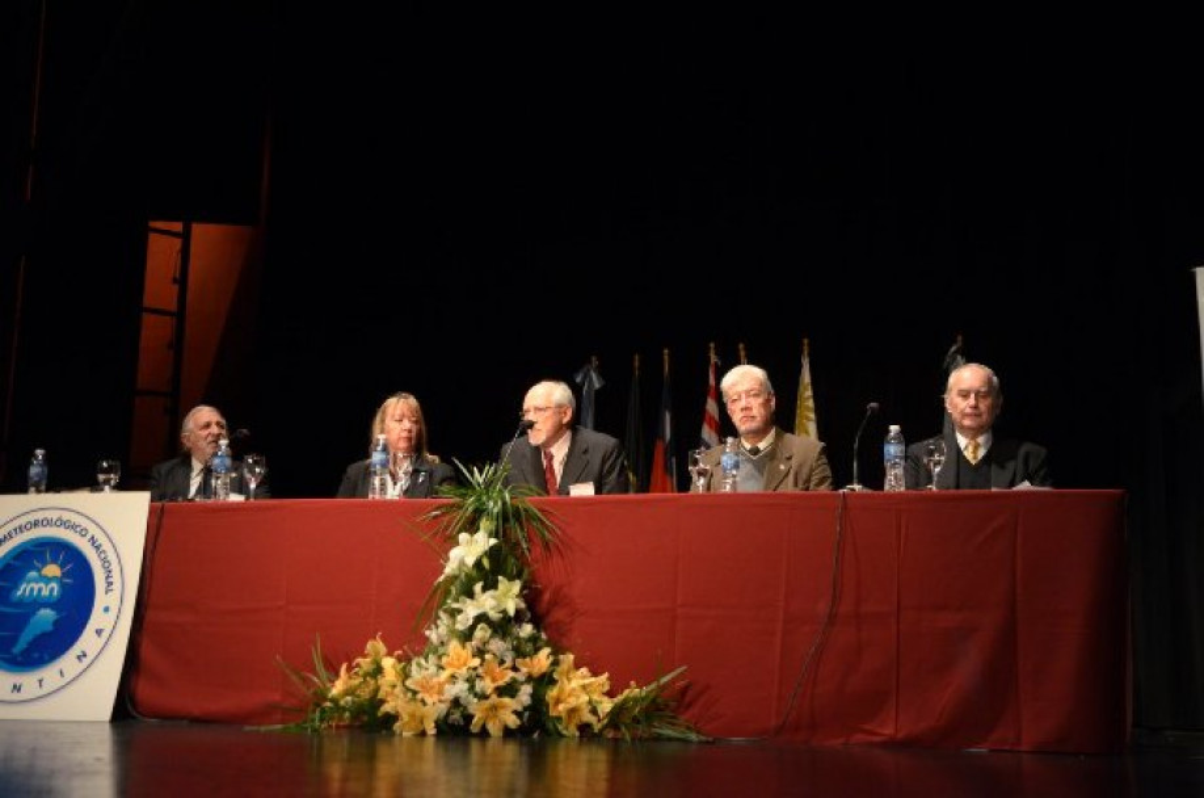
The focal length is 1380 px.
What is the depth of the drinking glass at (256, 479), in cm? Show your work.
Edge pixels: (253, 453), (255, 499)
Real span ≈ 15.5 cm
Apparent span = sqrt((255 - 253)^2 + (499 - 453)^2) = 46 px
Distance = focal length * real span / apparent span = 1380 * 15.5 / 46 = 465.0 cm
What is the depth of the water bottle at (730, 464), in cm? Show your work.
Edge pixels: (729, 436), (729, 492)
Real span ≈ 16.5 cm
Apparent span = 492 - 436 = 56 px
Distance = focal length * real span / apparent span = 1380 * 16.5 / 56 = 406.6 cm
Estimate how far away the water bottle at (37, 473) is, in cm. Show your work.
Edge pixels: (39, 447), (36, 493)
Real span ≈ 16.1 cm
Apparent span = sqrt((39 - 36)^2 + (493 - 447)^2) = 46 px
Distance = focal length * real span / apparent span = 1380 * 16.1 / 46 = 483.0 cm
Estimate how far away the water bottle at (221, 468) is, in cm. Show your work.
Edge pixels: (222, 437), (222, 500)
Real span ≈ 21.4 cm
Apparent span = 500 - 437 = 63 px
Distance = focal length * real span / apparent span = 1380 * 21.4 / 63 = 468.8 cm
